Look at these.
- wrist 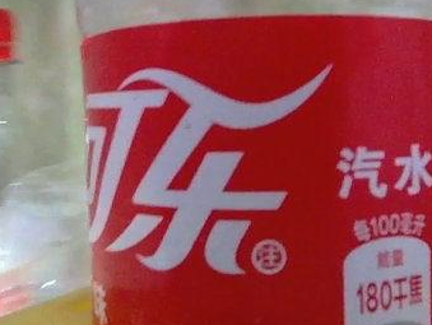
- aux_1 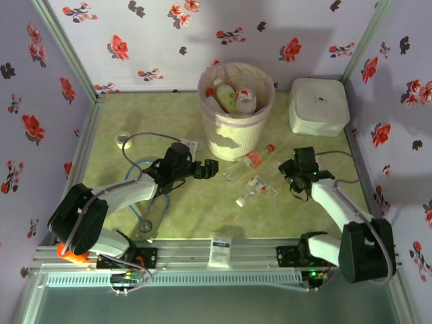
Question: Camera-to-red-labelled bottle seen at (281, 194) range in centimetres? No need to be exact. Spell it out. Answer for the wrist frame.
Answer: five centimetres

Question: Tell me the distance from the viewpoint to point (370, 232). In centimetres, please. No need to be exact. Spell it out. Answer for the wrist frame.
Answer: six centimetres

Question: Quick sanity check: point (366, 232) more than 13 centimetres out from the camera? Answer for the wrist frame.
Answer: nope

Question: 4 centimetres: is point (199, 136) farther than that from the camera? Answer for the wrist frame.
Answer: yep

